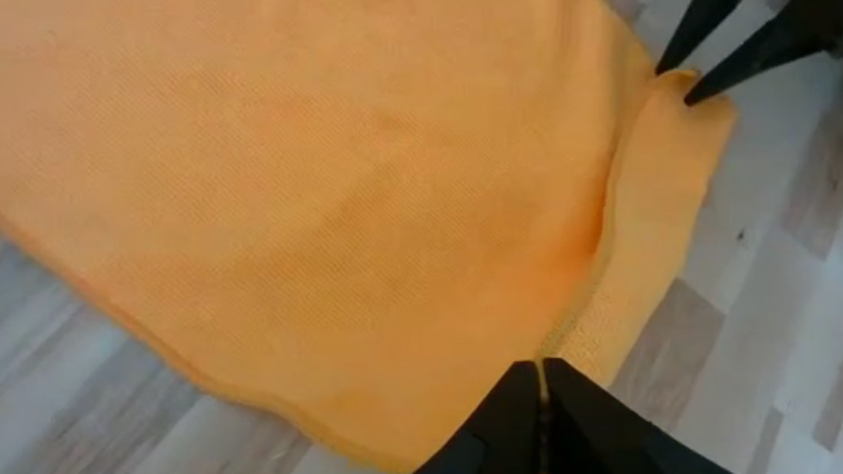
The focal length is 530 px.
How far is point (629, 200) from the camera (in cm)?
27.1
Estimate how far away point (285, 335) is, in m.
0.21
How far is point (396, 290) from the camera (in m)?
0.23
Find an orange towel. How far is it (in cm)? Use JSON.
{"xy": [360, 187], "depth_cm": 23.7}
